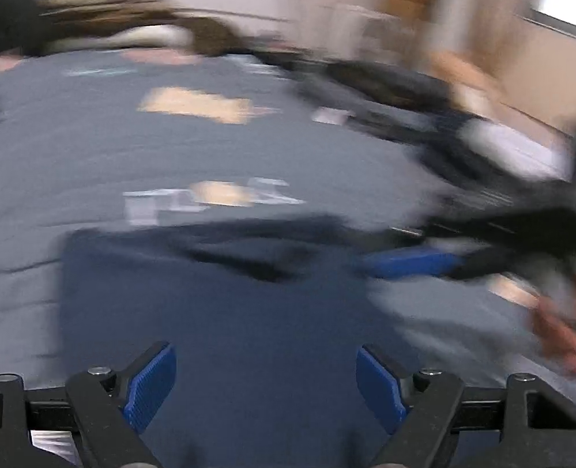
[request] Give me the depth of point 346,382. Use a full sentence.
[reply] The depth of point 346,382 is 26.0 cm.
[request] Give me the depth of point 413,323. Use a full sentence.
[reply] Seen from the camera, point 413,323 lies at a depth of 36.5 cm.
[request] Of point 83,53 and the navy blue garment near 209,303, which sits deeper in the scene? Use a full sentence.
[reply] In terms of distance to the camera, between point 83,53 and the navy blue garment near 209,303 the larger belongs to point 83,53.
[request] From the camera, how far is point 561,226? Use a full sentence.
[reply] The range from the camera to point 561,226 is 21.8 cm.
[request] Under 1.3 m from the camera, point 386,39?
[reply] No.
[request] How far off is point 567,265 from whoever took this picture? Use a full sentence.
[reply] In camera coordinates, point 567,265 has a depth of 22.2 cm.
